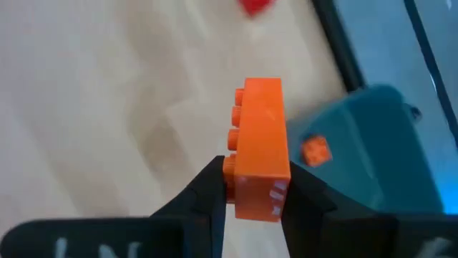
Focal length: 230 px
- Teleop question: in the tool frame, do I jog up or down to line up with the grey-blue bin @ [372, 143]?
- down
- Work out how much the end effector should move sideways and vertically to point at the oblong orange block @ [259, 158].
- right 0.1 cm and up 1.8 cm
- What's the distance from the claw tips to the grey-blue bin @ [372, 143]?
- around 29.7 cm
